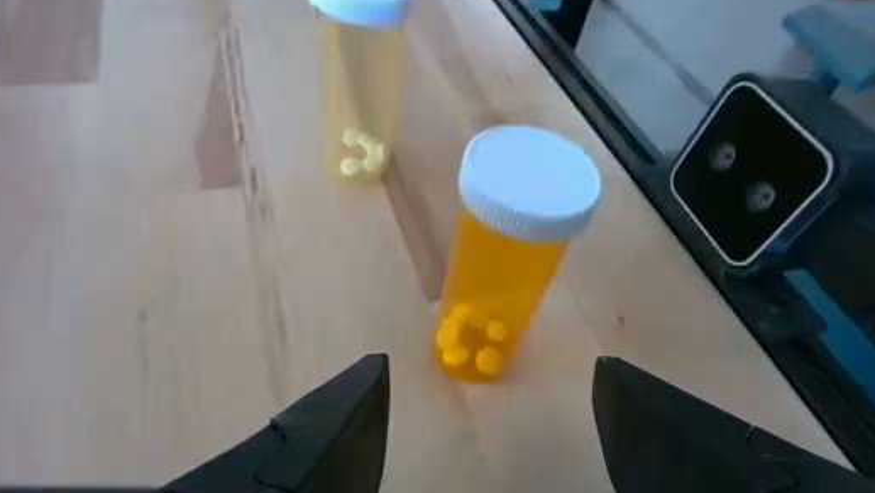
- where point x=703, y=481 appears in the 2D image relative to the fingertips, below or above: Below.
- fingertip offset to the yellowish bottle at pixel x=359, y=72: Left 3.6 cm, up 6.0 cm and forward 6.8 cm.
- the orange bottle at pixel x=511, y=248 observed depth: 10.3 cm.
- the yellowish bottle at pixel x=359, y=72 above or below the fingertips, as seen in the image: Above.
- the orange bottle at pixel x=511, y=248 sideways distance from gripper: Right 0.1 cm.
